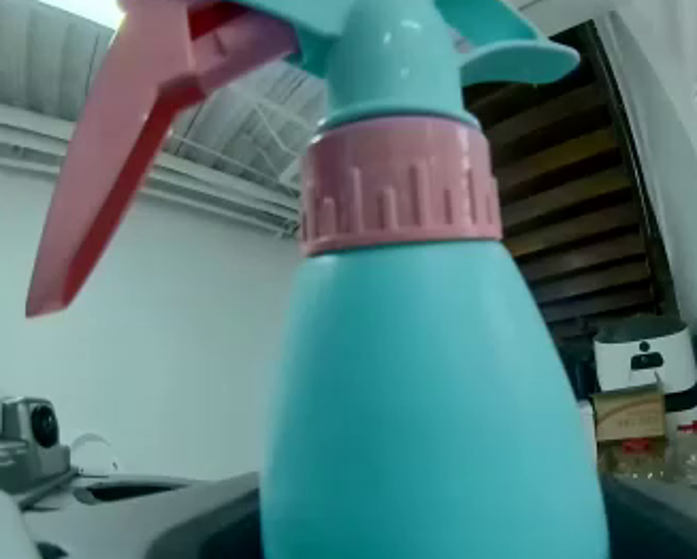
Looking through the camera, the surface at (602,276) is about 197 cm away.
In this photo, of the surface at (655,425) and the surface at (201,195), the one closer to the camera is the surface at (655,425).
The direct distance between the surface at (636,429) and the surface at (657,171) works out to 152 cm.
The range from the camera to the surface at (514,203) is 202 cm.
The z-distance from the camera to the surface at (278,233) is 289 cm.
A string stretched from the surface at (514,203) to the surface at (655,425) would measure 167 cm.
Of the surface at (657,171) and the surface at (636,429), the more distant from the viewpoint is the surface at (657,171).
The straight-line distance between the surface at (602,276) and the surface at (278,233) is 270 cm.
